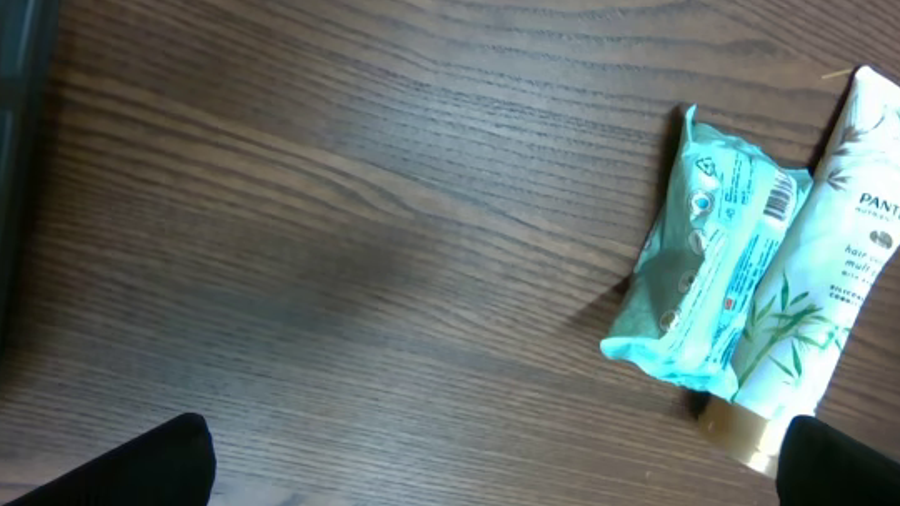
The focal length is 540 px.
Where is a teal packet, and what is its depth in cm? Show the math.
Pixel: (735, 197)
Edges: (663, 379), (750, 144)
Span in the image = √((750 - 663)² + (379 - 144)²) = 251 px
Actual span ≈ 12.0 cm
Distance = focal length × actual span / span in the image = 540 × 12.0 / 251 = 25.8 cm
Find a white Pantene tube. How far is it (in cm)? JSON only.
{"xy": [897, 150], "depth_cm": 27.5}
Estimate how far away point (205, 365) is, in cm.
23.7
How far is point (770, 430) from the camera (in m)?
0.272
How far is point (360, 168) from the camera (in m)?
0.234
